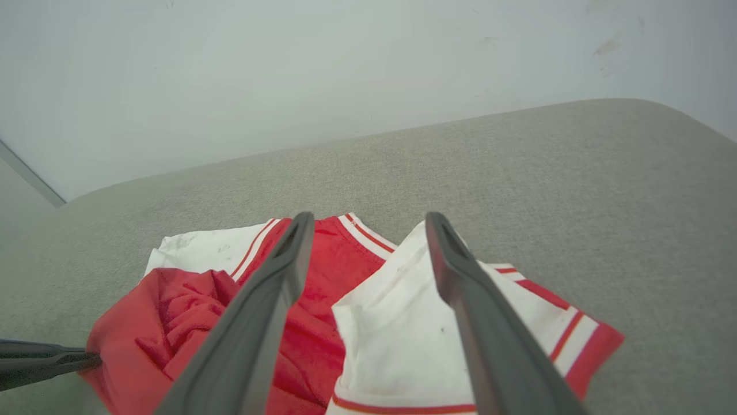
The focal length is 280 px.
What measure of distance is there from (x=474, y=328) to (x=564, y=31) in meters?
0.609

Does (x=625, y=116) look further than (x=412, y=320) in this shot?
Yes

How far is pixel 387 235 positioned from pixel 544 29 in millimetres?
492

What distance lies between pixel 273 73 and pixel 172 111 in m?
0.266

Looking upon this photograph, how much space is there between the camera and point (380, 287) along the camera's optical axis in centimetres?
20.3

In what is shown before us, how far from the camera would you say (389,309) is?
18.9 centimetres

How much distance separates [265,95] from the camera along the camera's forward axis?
58.5 centimetres

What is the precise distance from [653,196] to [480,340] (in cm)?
27.0

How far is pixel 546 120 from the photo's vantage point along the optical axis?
360 millimetres

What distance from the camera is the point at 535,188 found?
26.0cm

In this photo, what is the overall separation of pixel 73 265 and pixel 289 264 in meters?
0.428

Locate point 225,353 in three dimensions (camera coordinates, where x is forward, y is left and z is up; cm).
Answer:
(5.9, 3.0, -3.2)

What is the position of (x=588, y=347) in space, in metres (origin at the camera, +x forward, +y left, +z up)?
(0.154, -0.127, -0.081)

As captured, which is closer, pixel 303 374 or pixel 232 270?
pixel 303 374

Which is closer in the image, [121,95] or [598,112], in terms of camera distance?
[598,112]

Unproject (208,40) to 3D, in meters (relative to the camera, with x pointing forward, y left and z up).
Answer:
(0.526, 0.302, 0.313)

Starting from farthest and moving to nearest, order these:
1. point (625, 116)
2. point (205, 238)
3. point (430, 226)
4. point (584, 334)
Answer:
point (625, 116), point (205, 238), point (584, 334), point (430, 226)

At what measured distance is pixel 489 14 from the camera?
0.467 metres

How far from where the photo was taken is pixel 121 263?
0.312 meters

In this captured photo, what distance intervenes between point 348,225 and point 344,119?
402 millimetres

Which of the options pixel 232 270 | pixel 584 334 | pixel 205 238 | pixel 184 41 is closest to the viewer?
pixel 584 334

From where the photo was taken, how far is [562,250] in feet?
0.675

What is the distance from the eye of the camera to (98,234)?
0.381m
